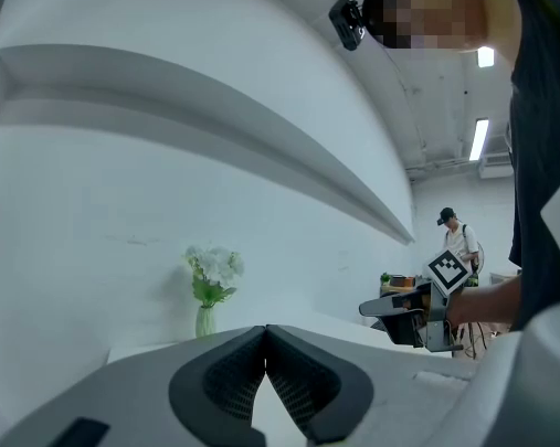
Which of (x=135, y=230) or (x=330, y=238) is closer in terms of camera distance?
(x=135, y=230)

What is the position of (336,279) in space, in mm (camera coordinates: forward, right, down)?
(951, 345, 336)

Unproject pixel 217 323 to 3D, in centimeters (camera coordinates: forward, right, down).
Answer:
(43.3, -19.1, 30.7)

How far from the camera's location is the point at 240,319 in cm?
49.1

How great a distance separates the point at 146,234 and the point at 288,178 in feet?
2.050

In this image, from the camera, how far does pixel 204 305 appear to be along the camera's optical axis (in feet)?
1.077

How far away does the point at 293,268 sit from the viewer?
0.705 meters

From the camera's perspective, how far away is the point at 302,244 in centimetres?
76.9

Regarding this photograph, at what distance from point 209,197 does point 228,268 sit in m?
0.269

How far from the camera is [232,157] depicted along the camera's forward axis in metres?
0.587

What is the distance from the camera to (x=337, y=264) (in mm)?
981

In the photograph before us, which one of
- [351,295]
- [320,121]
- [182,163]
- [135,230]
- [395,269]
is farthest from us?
[395,269]

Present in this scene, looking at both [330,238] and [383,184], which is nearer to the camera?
[330,238]

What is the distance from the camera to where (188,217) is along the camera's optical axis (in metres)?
0.442

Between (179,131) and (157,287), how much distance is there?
48.1cm

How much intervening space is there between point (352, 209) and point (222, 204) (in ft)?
3.485

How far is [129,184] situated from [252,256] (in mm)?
439

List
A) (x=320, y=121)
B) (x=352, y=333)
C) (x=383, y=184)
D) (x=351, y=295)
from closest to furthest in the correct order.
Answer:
(x=352, y=333) → (x=320, y=121) → (x=351, y=295) → (x=383, y=184)

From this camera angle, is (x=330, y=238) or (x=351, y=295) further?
(x=351, y=295)

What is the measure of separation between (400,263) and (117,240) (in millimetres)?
3395

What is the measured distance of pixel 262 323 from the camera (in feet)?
1.792

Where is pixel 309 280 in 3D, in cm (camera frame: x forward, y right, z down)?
(77.0, 14.7, 27.6)

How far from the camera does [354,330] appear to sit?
0.550 m
